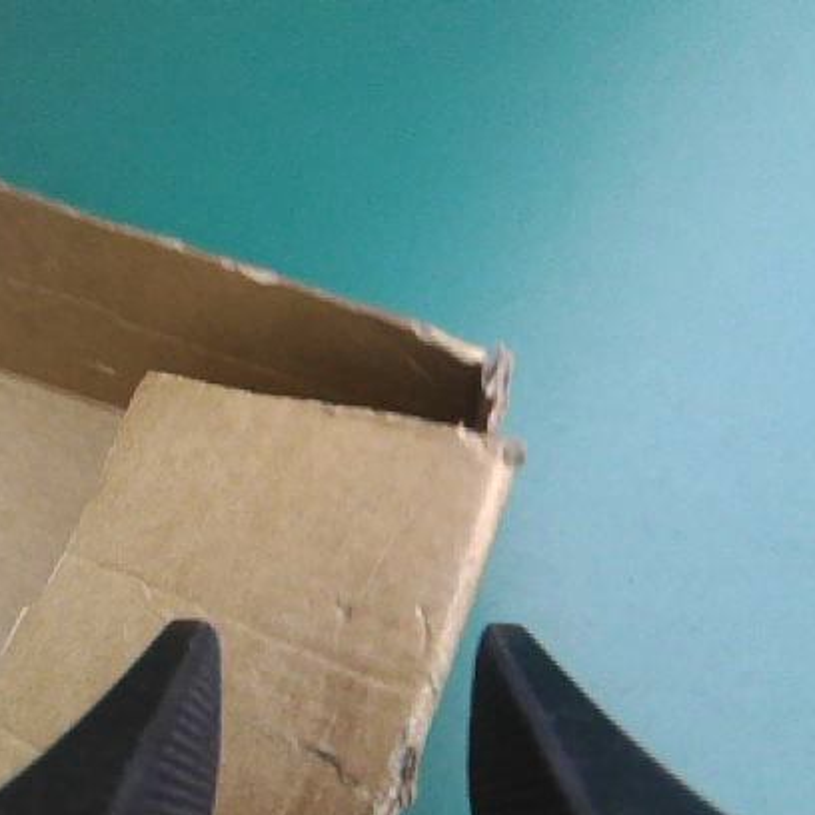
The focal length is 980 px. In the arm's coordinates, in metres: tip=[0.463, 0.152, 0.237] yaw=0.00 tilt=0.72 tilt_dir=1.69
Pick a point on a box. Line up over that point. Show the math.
Box: at (12, 430)
Where the gripper would land: (367, 720)
Offset right in the picture: about -0.115 m
Offset up in the picture: about 0.091 m
Picture right, in the arm's axes = (cos(yaw), sin(yaw)) = (cos(0.00), sin(0.00)) = (1.000, 0.000)
Picture up, in the arm's axes = (-sin(yaw), cos(yaw)) = (0.000, 1.000)
Move = offset right * picture right + offset up * picture up = -0.115 * (1.000, 0.000) + 0.091 * (0.000, 1.000) = (-0.115, 0.091) m
New position = tip + move = (0.463, 0.152) + (-0.115, 0.091) = (0.348, 0.243) m
Length of the move = sqrt((-0.115)^2 + 0.091^2) = 0.147 m
Lined up already (within 0.02 m)? 0.147 >= 0.02, so no
